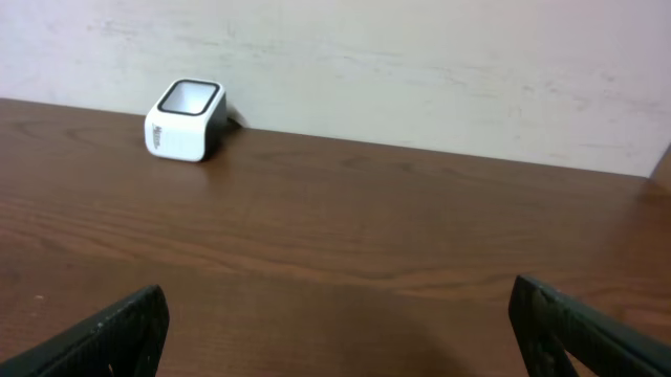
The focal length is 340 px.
Q1. Tell me which of the point at (x=661, y=181) and the point at (x=541, y=253) sits nearer to the lens.
A1. The point at (x=541, y=253) is closer.

Q2. Tell me which of the point at (x=73, y=162) and the point at (x=425, y=283) sits nearer to the lens.
A2. The point at (x=425, y=283) is closer.

Q3. Tell me which of the point at (x=123, y=269) and the point at (x=565, y=103) sits nearer to the lens.
A3. The point at (x=123, y=269) is closer.

Q4. Is the point at (x=615, y=151) at less than 1000 mm from the camera?
A4. Yes.

